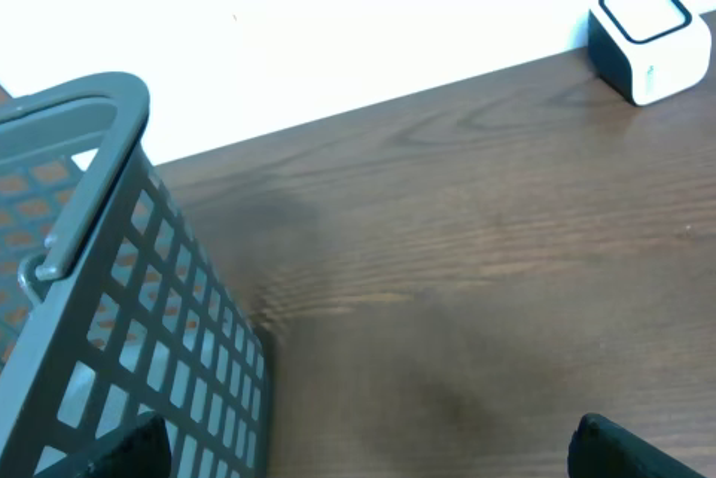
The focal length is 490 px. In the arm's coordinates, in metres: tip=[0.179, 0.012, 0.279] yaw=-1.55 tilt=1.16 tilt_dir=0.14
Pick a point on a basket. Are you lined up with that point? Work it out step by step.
Basket: at (109, 341)
Where the gripper would land if it went straight down: below the picture
Error right in the picture ≈ -0.138 m
Error up in the picture ≈ 0.080 m
Picture right, in the arm's axes = (cos(yaw), sin(yaw)) = (cos(-1.55), sin(-1.55)) = (0.021, -1.000)
Picture up, in the arm's axes = (-sin(yaw), cos(yaw)) = (1.000, 0.021)
Move = error right · picture right + error up · picture up = -0.138 · (0.021, -1.000) + 0.080 · (1.000, 0.021) = (0.077, 0.140) m
Target = tip + move = (0.179, 0.012) + (0.077, 0.140) = (0.256, 0.152) m
Length of the move = √(0.077² + 0.140²) = 0.160 m
Lined up (within 0.02 m)? 0.160 ≥ 0.02, so no
